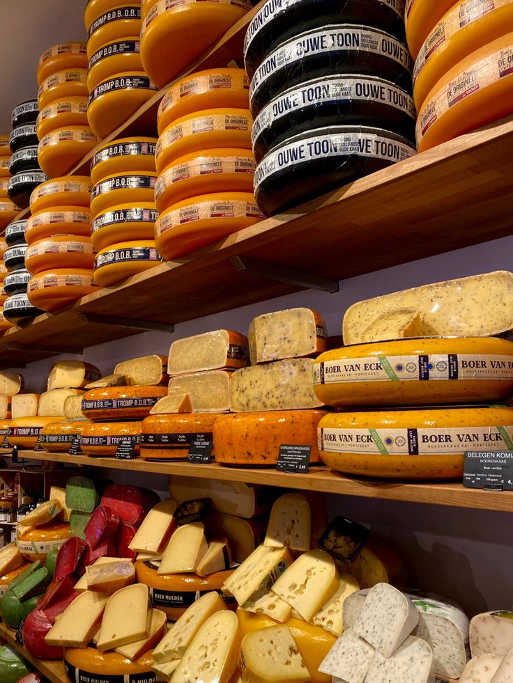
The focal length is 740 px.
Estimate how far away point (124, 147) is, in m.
2.425
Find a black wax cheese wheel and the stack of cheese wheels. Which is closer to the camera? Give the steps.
Black wax cheese wheel: at (334, 108), depth ≈ 160.8 cm
Stack of cheese wheels: at (205, 162), depth ≈ 195.9 cm
Compare the depths: 160.8 < 195.9
Answer: black wax cheese wheel
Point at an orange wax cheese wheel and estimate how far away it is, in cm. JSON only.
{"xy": [264, 435], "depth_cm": 178.9}
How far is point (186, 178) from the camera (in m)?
1.979
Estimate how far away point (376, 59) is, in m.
1.641
